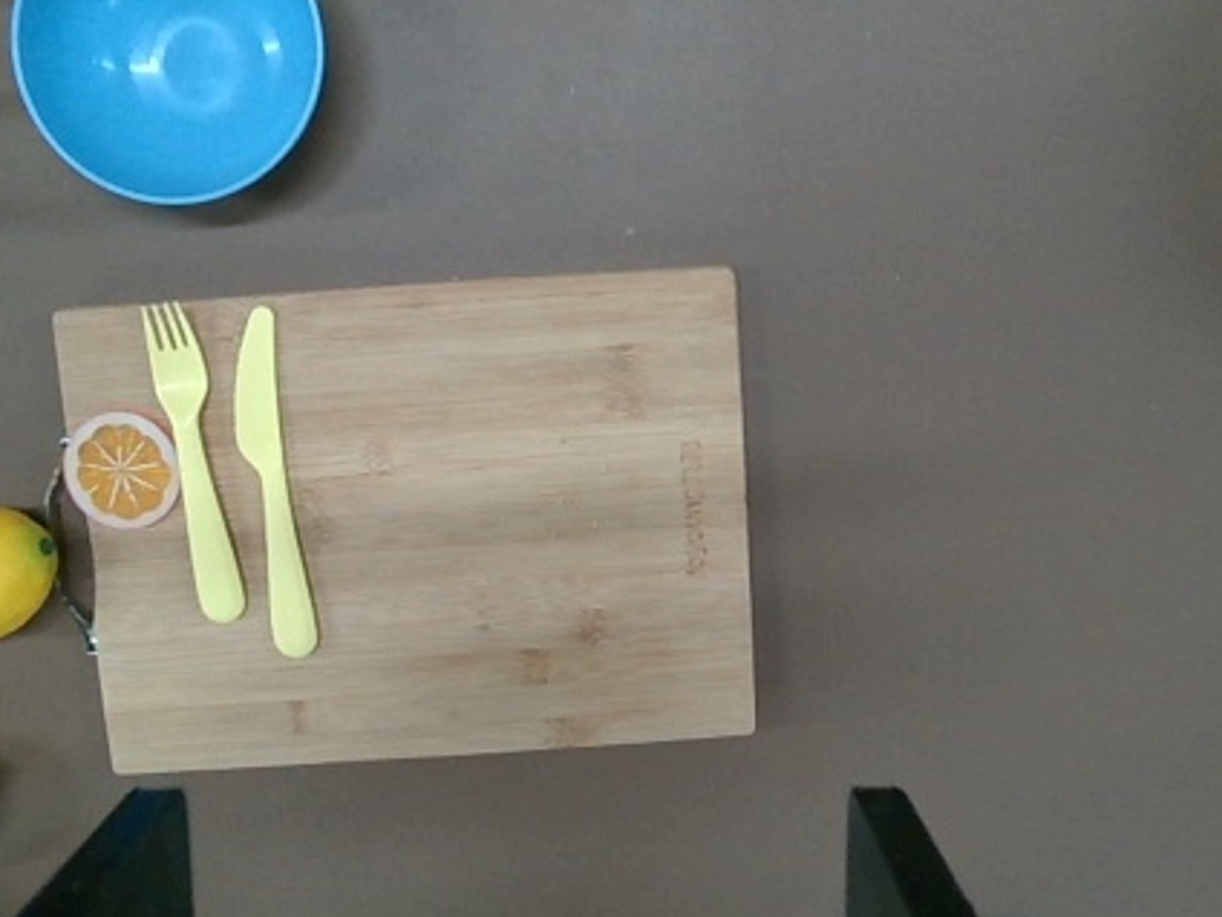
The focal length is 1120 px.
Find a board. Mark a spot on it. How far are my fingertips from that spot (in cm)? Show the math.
Where the fingertips would meet: pixel (521, 812), depth: about 16.4 cm
Board: pixel (525, 523), depth: about 55.3 cm
Ahead = object depth - fingertip depth = 55.3 - 16.4 = 38.9 cm
Right of the fingertips: about -2.2 cm
Down from the fingertips: about 0.3 cm
Total distance = sqrt(ahead^2 + right^2 + down^2) = sqrt(38.9^2 + (-2.2)^2 + 0.3^2) = 39.0 cm
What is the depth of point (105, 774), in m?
0.580
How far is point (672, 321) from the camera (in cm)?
54.1
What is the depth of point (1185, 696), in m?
0.584
